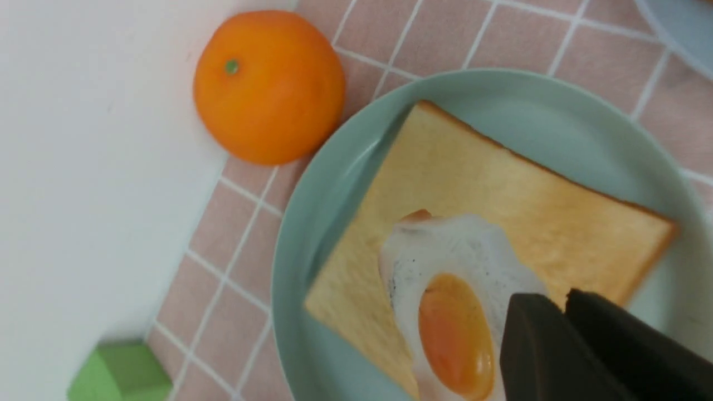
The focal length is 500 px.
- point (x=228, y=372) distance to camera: 29.0 cm
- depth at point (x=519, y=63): 27.1 cm
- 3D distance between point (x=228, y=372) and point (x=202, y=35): 19.5 cm
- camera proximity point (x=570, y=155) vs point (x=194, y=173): point (x=570, y=155)
